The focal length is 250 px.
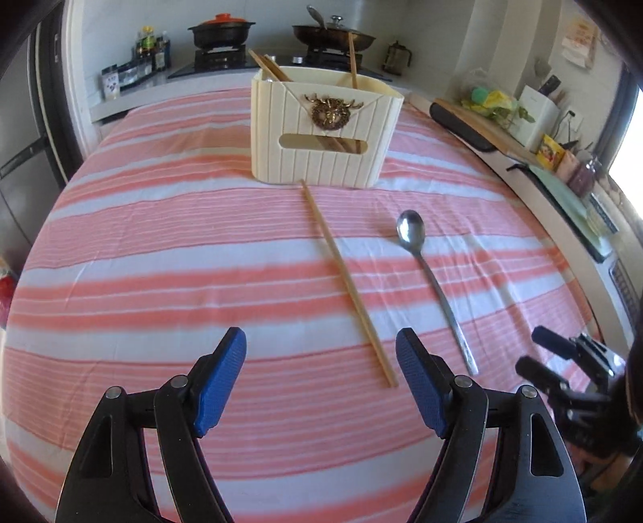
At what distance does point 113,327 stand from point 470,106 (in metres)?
1.125

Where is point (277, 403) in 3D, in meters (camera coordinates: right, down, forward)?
(-0.028, 0.090, 0.144)

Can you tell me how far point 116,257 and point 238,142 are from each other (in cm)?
24.4

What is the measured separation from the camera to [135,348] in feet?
0.473

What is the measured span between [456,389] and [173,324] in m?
0.185

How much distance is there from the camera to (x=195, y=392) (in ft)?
0.213

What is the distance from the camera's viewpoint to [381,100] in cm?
20.3

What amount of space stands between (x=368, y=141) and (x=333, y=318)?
189 millimetres

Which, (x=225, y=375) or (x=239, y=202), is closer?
(x=225, y=375)

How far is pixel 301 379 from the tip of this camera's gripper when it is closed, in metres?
0.051

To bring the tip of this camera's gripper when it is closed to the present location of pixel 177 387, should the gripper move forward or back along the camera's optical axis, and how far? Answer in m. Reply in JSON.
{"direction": "back", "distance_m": 0.065}

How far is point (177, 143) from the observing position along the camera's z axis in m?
0.319

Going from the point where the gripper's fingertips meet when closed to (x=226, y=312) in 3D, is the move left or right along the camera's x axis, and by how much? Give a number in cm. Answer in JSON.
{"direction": "left", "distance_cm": 7.1}

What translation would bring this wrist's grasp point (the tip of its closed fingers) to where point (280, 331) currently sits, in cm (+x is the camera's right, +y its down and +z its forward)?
(-2.8, 1.3, 4.6)

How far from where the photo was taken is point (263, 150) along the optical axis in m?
0.246

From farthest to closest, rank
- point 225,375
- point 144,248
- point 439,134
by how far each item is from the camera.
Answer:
point 439,134
point 144,248
point 225,375

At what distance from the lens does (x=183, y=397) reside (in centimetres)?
6.2

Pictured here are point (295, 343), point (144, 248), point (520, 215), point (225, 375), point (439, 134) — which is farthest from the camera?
point (439, 134)

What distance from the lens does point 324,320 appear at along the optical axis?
18.7cm

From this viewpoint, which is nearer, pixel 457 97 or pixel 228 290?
pixel 228 290

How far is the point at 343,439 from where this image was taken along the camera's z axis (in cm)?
13.4

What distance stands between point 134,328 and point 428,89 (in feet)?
3.946

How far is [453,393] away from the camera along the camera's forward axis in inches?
2.60

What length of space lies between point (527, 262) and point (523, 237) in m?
0.065

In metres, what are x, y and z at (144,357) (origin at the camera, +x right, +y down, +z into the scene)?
(-0.130, 0.068, 0.143)

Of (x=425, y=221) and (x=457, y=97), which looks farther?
(x=457, y=97)

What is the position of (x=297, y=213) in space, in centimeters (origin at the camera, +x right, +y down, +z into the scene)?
(-2.3, -5.4, 25.2)
